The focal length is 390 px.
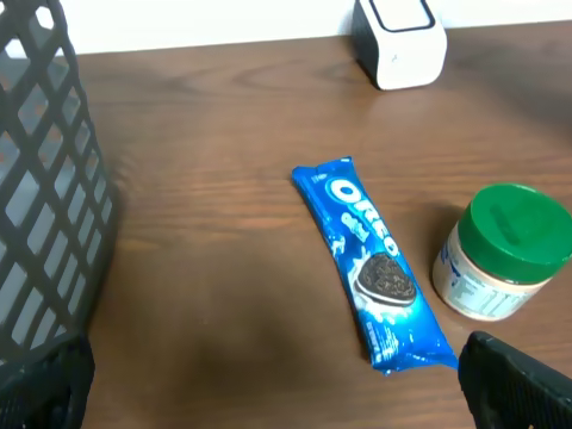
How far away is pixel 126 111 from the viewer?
1.455 feet

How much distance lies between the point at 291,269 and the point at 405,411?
0.128 m

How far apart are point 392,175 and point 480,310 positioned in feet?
0.517

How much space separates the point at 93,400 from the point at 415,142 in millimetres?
376

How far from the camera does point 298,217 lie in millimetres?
351

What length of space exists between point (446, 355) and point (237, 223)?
7.58 inches

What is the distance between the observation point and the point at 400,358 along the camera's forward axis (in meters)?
0.255

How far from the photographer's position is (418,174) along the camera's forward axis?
39.2 centimetres

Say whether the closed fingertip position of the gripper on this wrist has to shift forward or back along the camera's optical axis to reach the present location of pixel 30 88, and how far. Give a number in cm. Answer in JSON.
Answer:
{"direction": "forward", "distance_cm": 8.7}

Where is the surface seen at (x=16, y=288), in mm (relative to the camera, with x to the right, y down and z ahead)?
(-132, 36, 183)

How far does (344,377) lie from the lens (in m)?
0.264

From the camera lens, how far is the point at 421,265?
32.3 centimetres

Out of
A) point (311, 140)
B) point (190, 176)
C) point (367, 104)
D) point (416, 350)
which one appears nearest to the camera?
point (416, 350)

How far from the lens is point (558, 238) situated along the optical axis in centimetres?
23.9

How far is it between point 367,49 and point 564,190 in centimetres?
27.0

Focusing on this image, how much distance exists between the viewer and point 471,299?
0.899ft

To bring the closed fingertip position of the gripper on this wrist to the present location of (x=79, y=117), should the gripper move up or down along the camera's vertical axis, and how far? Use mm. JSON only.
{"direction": "up", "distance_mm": 94}

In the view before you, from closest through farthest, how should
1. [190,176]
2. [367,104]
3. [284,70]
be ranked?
[190,176]
[367,104]
[284,70]

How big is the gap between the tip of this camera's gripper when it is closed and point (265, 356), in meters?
0.187

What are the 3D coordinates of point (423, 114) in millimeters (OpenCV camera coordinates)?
(159, -116, 455)

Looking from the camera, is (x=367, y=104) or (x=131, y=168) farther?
(x=367, y=104)

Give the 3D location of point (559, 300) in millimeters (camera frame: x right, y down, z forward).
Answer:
(213, 68, 307)

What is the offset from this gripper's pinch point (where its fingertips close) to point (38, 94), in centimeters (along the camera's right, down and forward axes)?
(-12.2, -9.5, 9.6)

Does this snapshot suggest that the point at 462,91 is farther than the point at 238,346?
Yes

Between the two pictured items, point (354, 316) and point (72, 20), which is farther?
point (72, 20)

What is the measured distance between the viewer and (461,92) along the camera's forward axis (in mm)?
487

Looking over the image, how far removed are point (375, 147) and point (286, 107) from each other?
0.381ft
